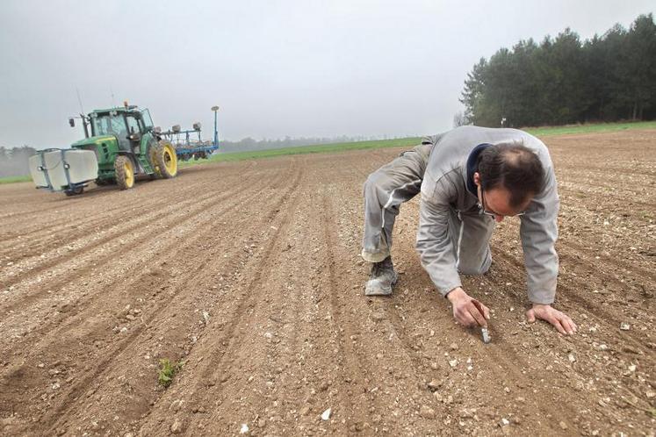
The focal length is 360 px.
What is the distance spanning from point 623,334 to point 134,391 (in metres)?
2.75

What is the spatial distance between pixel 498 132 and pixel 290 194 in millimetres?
6066

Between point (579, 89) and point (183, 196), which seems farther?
point (579, 89)

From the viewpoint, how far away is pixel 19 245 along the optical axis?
15.5 feet

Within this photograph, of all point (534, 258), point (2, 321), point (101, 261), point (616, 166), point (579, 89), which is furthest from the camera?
point (579, 89)

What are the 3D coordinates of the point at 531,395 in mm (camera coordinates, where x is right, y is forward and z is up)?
(953, 1683, -828)

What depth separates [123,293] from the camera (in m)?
3.07

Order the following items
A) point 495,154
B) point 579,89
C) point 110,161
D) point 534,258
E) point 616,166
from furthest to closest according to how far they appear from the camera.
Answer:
point 579,89
point 110,161
point 616,166
point 534,258
point 495,154

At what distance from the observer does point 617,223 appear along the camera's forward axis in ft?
12.2

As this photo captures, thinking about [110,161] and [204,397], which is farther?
[110,161]

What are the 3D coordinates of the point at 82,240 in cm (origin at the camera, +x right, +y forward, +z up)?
(-323, 473, -29)

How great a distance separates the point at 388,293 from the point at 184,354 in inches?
57.1

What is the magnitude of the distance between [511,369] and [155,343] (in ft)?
7.05

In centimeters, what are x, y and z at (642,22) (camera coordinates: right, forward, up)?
(3303, 3778, 2062)

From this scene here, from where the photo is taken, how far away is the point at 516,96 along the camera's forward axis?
145 feet

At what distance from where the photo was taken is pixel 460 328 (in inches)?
85.0

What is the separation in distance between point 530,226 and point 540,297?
46 cm

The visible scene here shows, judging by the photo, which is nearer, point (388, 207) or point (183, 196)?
point (388, 207)

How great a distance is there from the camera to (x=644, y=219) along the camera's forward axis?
3.68 metres

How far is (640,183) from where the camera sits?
5.30 m

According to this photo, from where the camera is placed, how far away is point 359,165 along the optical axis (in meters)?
13.5

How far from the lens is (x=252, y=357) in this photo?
2156mm

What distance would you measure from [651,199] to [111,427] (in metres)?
5.75
